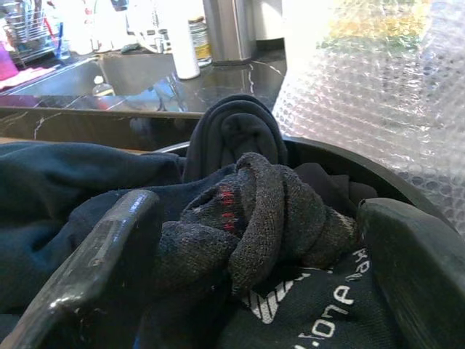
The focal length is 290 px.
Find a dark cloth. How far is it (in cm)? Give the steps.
Position in the image: (237, 126)
Opposite edges: (189, 142), (277, 126)
Size in pixels = √((277 − 189)² + (142 − 126)²) = 89 px
Real size ≈ 6.7 cm
Depth = focal length × real size / size in pixels = 290 × 6.7 / 89 = 21.8 cm
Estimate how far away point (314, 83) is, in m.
0.258
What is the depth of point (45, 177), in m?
0.147
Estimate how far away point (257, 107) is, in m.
0.217
